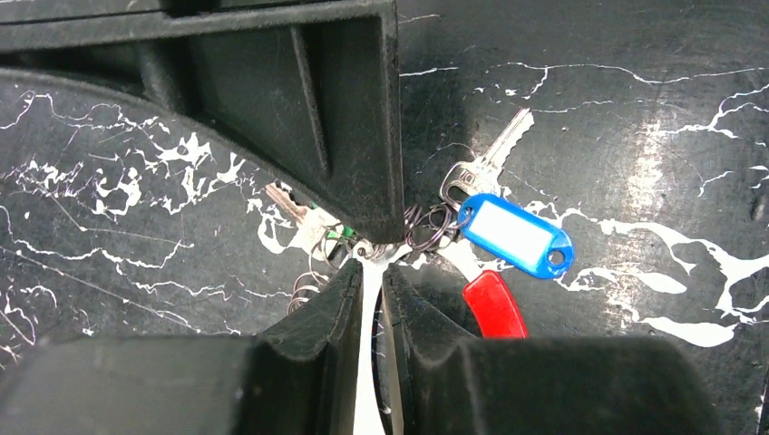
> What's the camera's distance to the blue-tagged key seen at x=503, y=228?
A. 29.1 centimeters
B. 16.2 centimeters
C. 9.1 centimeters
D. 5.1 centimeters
B
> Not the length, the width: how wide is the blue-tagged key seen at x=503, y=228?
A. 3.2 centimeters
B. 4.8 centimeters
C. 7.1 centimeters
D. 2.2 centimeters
D
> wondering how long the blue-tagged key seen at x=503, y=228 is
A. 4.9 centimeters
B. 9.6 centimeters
A
